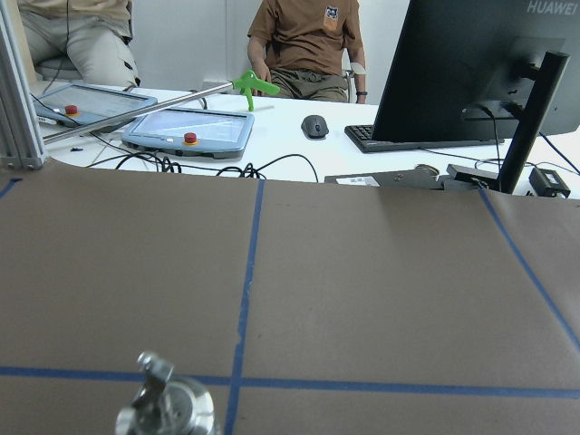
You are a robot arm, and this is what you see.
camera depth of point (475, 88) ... 31.2 inches
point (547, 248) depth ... 25.6 inches
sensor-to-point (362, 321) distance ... 19.8 inches
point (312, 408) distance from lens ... 16.1 inches
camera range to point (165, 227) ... 24.3 inches
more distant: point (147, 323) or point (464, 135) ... point (464, 135)
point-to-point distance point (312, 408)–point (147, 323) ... 8.1 inches
